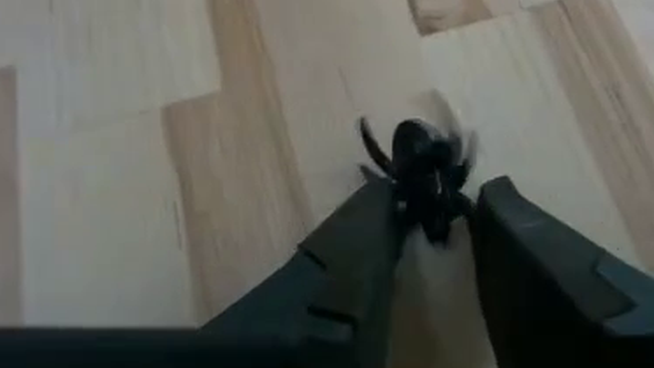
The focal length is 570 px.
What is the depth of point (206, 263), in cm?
9.5
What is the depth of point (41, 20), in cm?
11.2
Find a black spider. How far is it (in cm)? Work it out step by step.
Pixel: (429, 166)
Opposite edges: (414, 221), (417, 119)
Size in the image = √((417 − 414)² + (221 − 119)²) = 102 px
True size ≈ 1.8 cm
Distance = focal length × true size ÷ size in the image = 570 × 1.8 ÷ 102 = 10.1 cm
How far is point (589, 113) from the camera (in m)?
0.104
